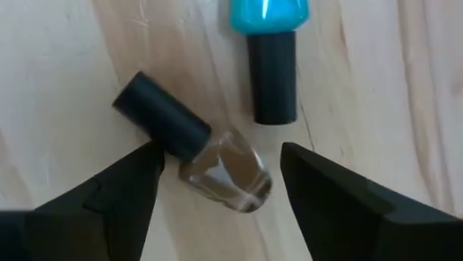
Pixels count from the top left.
Operator: The black cap @ (272, 80) — how much sideways and how much up or down to line up? Reply in plain English.
Robot: The alignment correction needed for the black cap @ (272, 80) in the gripper frame is 1.5 centimetres to the right and 3.0 centimetres up.
Operator: what is distance of the black cap @ (272, 80) to the camera
Reply in plain English.
Robot: In camera coordinates, the black cap @ (272, 80) has a depth of 9.3 centimetres.
